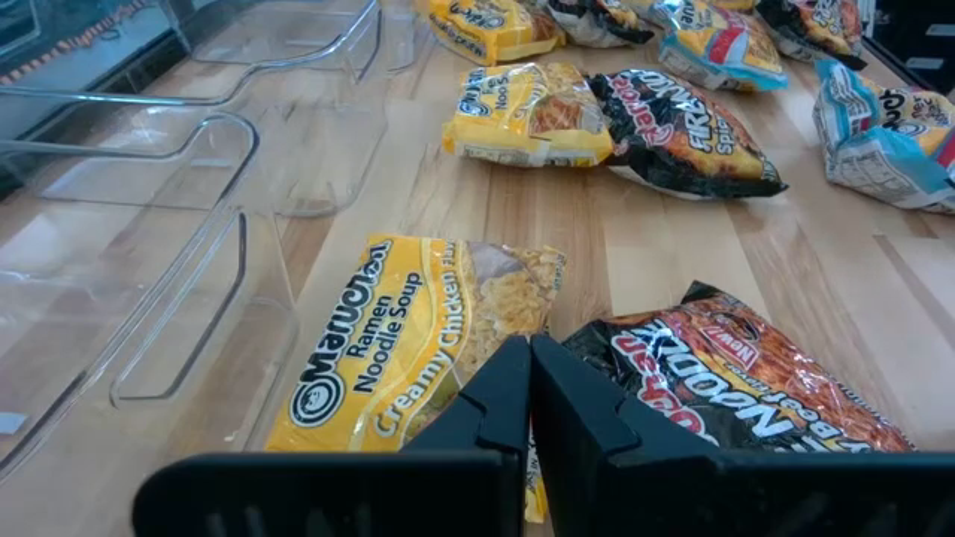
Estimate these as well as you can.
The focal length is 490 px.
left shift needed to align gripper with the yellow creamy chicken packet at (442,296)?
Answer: yes
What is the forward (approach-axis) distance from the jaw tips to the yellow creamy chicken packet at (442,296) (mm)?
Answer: 116
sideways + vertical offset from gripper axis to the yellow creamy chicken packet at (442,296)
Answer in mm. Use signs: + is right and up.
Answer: [-29, -33]
